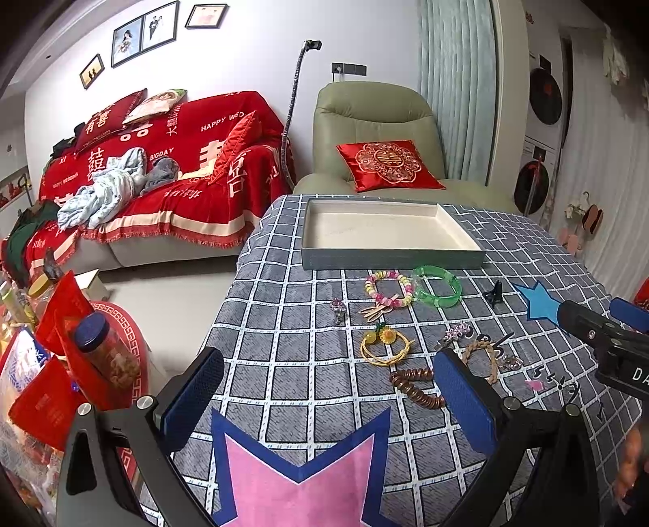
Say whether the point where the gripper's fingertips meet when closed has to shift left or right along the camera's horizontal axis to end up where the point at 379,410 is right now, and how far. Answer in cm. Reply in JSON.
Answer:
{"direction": "right", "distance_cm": 4.4}

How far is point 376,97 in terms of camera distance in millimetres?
1147

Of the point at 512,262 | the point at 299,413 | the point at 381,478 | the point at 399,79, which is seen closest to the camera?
the point at 381,478

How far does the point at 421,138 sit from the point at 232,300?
141.7 cm

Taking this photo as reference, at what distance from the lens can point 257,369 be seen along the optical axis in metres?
0.225

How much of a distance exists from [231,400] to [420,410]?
0.548ft

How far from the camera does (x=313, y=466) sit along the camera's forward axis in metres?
0.150

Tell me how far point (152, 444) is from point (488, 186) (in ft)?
5.308

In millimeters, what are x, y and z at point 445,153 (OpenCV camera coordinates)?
(745, -783, 1319)

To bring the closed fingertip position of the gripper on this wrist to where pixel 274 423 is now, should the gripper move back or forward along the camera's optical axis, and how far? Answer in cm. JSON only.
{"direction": "forward", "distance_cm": 5.0}

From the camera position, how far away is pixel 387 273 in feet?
1.104

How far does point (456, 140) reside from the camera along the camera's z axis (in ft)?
3.887

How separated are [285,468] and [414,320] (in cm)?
20.7

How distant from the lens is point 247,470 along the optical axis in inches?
5.62

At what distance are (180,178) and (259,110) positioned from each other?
65.5cm

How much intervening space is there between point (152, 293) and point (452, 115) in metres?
2.023

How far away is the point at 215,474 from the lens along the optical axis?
0.442ft

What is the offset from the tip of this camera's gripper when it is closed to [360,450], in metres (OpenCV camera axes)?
(0.026, 0.100, 0.029)

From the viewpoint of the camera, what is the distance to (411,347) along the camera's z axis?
9.57 inches

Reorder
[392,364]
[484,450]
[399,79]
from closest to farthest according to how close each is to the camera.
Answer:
[484,450] < [392,364] < [399,79]

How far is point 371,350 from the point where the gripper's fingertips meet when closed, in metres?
0.126

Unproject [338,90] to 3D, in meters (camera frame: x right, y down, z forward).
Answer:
(0.061, -1.067, 1.137)

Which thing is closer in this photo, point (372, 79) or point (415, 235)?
point (415, 235)

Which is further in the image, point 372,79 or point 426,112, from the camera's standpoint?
point 372,79

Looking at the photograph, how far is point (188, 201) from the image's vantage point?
0.948 m

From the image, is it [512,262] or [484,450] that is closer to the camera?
[484,450]

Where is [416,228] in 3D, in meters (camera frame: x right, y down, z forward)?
(0.175, -0.095, 0.463)
